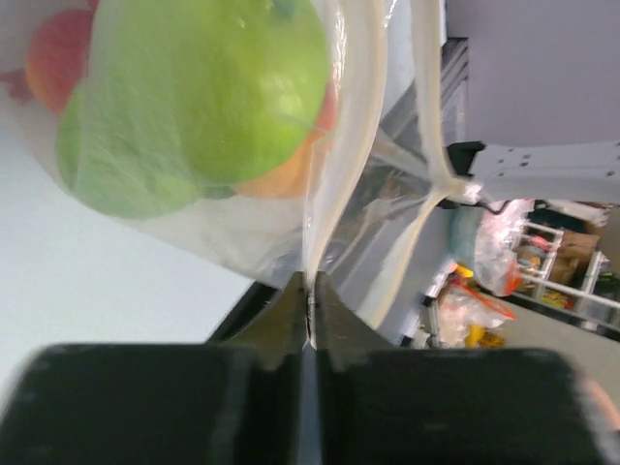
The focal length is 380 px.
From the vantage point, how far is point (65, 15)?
22.2 centimetres

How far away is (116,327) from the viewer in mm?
306

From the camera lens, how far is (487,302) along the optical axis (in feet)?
5.033

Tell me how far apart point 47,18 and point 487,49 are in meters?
0.713

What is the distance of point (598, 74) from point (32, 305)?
83.2 cm

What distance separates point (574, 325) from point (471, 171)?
14.196 ft

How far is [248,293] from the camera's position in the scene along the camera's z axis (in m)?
0.427

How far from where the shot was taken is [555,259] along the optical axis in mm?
4014

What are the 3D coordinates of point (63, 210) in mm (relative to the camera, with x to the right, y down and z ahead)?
(-167, -13, 251)

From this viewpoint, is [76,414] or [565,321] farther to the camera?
[565,321]

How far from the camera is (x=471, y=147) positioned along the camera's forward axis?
523mm

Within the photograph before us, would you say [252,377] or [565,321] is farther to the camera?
[565,321]

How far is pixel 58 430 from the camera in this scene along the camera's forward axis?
0.102ft

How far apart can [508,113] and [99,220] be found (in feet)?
2.581

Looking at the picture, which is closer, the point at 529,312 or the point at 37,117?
the point at 37,117

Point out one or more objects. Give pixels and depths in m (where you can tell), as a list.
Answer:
- bag [232,236]
- orange fruit [279,182]
- pale tabletop [87,290]: 0.279 m
- whitish zipper [426,106]
- green fruit [242,82]
- red fruit [56,58]: 0.217 m

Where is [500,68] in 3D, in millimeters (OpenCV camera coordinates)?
(351, -305, 721)

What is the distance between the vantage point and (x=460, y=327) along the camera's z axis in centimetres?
156.7
